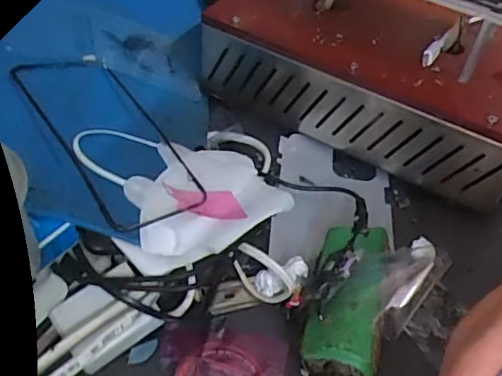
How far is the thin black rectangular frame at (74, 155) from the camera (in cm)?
35.2
